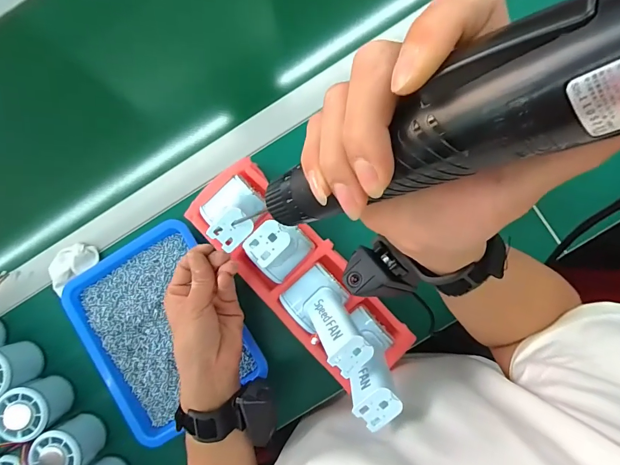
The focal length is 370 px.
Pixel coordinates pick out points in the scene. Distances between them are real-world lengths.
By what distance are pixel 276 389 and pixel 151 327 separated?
0.165 m

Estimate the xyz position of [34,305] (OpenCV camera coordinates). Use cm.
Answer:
(-34.2, 9.1, 45.5)

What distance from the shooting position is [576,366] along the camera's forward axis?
0.248 meters

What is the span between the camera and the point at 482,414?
239 millimetres

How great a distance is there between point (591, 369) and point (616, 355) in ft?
0.061

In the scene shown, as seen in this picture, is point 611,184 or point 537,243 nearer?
point 537,243

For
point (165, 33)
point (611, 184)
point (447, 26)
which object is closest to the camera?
point (447, 26)

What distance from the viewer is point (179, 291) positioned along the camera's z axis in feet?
1.221

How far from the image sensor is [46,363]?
455mm

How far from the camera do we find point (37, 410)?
395 millimetres

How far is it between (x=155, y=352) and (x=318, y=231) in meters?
0.240

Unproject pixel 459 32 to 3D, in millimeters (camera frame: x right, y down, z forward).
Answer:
(50, -66, 127)

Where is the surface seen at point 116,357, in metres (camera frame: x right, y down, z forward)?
(-0.228, 0.147, 0.432)

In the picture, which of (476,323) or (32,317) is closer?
(476,323)

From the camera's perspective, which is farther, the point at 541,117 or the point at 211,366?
the point at 211,366

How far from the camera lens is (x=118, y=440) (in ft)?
1.458

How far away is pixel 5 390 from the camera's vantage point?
39.8cm

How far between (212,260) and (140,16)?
38.48 inches

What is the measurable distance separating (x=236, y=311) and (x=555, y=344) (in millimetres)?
276

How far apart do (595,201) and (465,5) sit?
2.136 feet

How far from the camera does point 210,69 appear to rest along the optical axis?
4.459 feet

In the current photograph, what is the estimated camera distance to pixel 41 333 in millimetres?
461

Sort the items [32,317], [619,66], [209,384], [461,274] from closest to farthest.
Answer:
[619,66] < [461,274] < [209,384] < [32,317]
